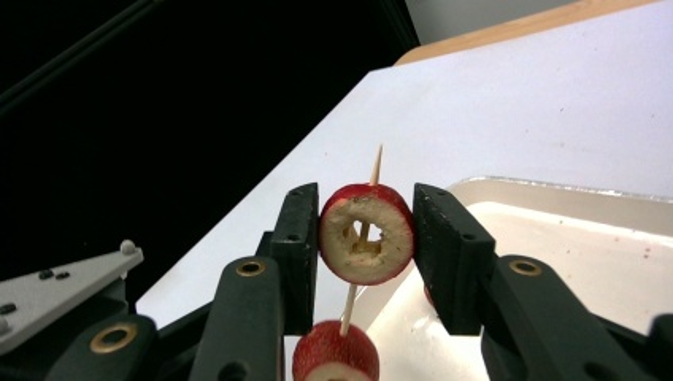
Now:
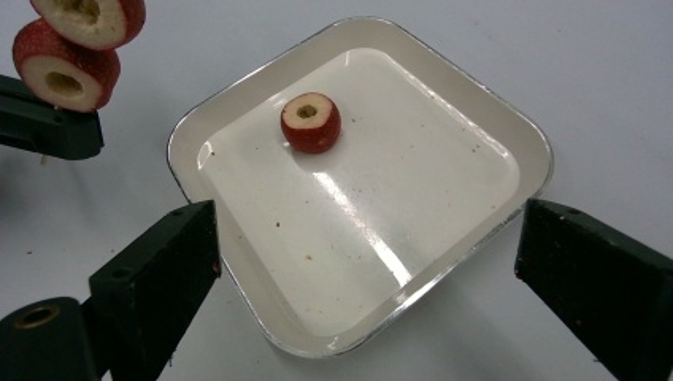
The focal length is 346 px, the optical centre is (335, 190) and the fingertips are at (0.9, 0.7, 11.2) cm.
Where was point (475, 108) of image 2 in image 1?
[617, 214]
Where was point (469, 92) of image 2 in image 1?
[598, 203]
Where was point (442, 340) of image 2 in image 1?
out of view
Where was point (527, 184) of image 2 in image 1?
out of view
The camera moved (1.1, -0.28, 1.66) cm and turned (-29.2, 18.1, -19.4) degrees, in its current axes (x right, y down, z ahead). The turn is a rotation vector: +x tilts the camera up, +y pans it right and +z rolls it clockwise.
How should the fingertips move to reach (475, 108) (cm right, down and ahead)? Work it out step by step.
Same point in image 1: (617, 214)
Lens distortion: small
Without the rotation = (617, 214) rotated by (29.2, -18.1, 19.4) degrees = (483, 109)
Parallax in x = 483 - 475 = 8 px, too small to triangulate
Depth by eye ~ 17.8 cm
Right of the camera = (x - centre x) * depth / focal length = (475 - 335) * 17.8 / 346 = 7.2 cm
Down from the camera = (y - centre y) * depth / focal length = (108 - 190) * 17.8 / 346 = -4.2 cm
Offset = (right, down, depth) - fingertips = (7.2, -4.2, 17.8) - (0.9, 0.7, 11.2) = (6.3, -4.9, 6.6) cm
Would closing now pinch that exact spot? no
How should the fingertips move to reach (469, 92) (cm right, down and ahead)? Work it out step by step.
Same point in image 1: (598, 203)
Lens distortion: small
Without the rotation = (598, 203) rotated by (29.2, -18.1, 19.4) degrees = (476, 94)
Parallax in x = 476 - 469 = 7 px, too small to triangulate
Depth by eye ~ 17.8 cm
Right of the camera = (x - centre x) * depth / focal length = (469 - 335) * 17.8 / 346 = 6.9 cm
Down from the camera = (y - centre y) * depth / focal length = (92 - 190) * 17.8 / 346 = -5.0 cm
Offset = (right, down, depth) - fingertips = (6.9, -5.0, 17.8) - (0.9, 0.7, 11.2) = (6.0, -5.7, 6.6) cm
Would closing now pinch that exact spot? no
